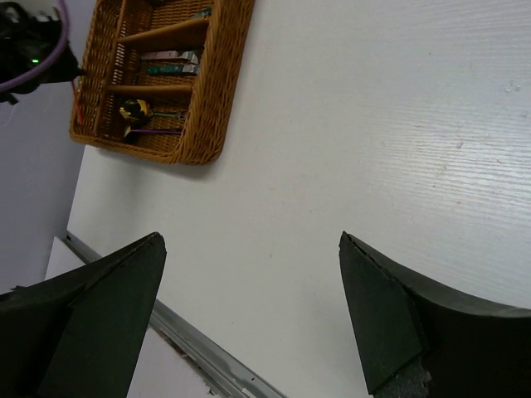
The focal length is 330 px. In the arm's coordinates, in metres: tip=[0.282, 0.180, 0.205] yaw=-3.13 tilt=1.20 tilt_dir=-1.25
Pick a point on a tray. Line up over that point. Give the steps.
Tray: at (211, 109)
Spot straight below the gripper: (388, 256)
Offset right in the picture: about -0.200 m
Offset up in the picture: about 0.193 m
Picture right, in the arm's axes = (cos(yaw), sin(yaw)) = (cos(-3.13), sin(-3.13)) = (-1.000, -0.012)
Picture up, in the arm's axes = (-sin(yaw), cos(yaw)) = (0.012, -1.000)
Move = offset right * picture right + offset up * picture up = -0.200 * (-1.000, -0.012) + 0.193 * (0.012, -1.000) = (0.202, -0.191) m
Goal = tip + move = (0.282, 0.180) + (0.202, -0.191) = (0.484, -0.011) m
Distance to move = sqrt(0.202^2 + (-0.191)^2) = 0.278 m
Lined up already (within 0.02 m)? 0.278 >= 0.02, so no
